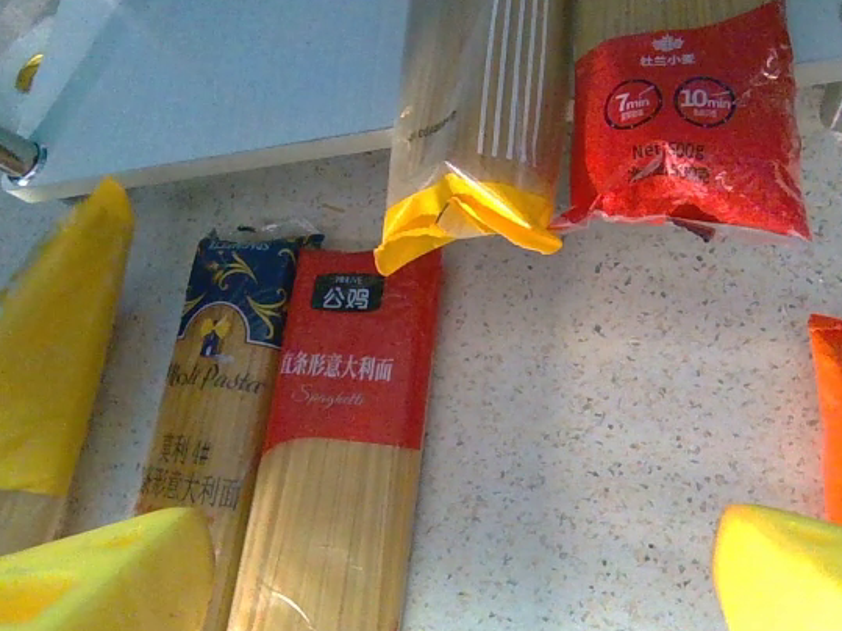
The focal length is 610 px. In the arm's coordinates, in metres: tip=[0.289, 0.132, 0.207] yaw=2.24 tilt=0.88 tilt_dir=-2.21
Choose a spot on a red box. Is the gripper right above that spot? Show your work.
Red box: pixel (333, 477)
Where the gripper would land: (597, 549)
Offset right in the picture ≈ -0.116 m
Offset up in the picture ≈ 0.033 m
Picture right, in the arm's axes = (cos(yaw), sin(yaw)) = (cos(2.24), sin(2.24)) = (-0.620, 0.784)
Picture up, in the arm's axes = (-sin(yaw), cos(yaw)) = (-0.784, -0.620)
Move = offset right × picture right + offset up × picture up = -0.116 × (-0.620, 0.784) + 0.033 × (-0.784, -0.620) = (0.046, -0.111) m
Goal = tip + move = (0.289, 0.132) + (0.046, -0.111) = (0.335, 0.021) m
Distance to move = √(0.046² + (-0.111)²) = 0.120 m
Lined up (within 0.02 m)? 0.120 ≥ 0.02, so no
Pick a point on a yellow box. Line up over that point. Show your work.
Yellow box: pixel (474, 100)
Where the gripper would land: (597, 549)
Offset right in the picture ≈ -0.021 m
Offset up in the picture ≈ 0.163 m
Picture right, in the arm's axes = (cos(yaw), sin(yaw)) = (cos(2.24), sin(2.24)) = (-0.620, 0.784)
Picture up, in the arm's axes = (-sin(yaw), cos(yaw)) = (-0.784, -0.620)
Move = offset right × picture right + offset up × picture up = -0.021 × (-0.620, 0.784) + 0.163 × (-0.784, -0.620) = (-0.115, -0.118) m
Goal = tip + move = (0.289, 0.132) + (-0.115, -0.118) = (0.174, 0.014) m
Distance to move = √((-0.115)² + (-0.118)²) = 0.165 m
Lined up to begin with (within 0.02 m)? 0.165 ≥ 0.02, so no
